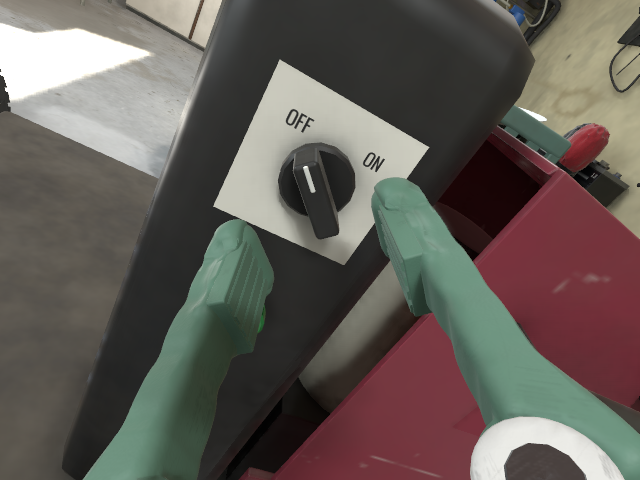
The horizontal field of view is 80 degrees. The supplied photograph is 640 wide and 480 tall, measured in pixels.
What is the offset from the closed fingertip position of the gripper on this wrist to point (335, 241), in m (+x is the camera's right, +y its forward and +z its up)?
(0.008, 0.065, -0.002)

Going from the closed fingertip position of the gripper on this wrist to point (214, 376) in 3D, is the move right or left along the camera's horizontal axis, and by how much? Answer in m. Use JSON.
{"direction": "left", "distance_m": 0.027}

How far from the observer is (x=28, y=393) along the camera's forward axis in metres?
0.383

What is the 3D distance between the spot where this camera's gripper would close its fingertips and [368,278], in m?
0.093

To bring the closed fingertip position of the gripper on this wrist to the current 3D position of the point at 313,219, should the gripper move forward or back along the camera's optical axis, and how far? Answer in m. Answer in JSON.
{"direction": "forward", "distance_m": 0.026}

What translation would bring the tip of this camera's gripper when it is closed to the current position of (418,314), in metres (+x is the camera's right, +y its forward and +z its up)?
(0.027, -0.030, -0.022)

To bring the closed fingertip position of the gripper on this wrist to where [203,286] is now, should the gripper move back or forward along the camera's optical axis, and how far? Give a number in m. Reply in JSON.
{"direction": "back", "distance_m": 0.023}

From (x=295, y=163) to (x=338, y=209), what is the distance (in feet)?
0.122

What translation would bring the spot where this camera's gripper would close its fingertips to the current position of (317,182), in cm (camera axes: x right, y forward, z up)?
(-0.1, 1.7, 2.2)

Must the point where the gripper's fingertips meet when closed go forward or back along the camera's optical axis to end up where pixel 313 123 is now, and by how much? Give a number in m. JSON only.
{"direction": "forward", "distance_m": 0.032}

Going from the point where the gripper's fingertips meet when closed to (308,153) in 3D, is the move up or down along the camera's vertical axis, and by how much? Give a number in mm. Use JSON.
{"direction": "up", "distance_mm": 35}

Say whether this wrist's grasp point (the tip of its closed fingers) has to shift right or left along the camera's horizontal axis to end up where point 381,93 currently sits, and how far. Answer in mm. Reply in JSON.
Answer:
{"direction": "right", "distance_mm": 26}

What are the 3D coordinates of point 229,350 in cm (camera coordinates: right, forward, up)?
(-2.6, 10.8, -3.1)

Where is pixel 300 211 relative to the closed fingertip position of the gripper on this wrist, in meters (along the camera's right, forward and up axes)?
(-0.009, 0.046, 0.013)

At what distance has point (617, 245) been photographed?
0.179 metres

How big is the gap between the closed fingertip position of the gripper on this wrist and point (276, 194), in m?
0.058

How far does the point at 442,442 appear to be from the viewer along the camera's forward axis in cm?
26.5

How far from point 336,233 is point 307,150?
38 millimetres

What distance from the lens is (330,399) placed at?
14.40 inches

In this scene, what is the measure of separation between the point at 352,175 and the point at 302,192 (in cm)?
2.9
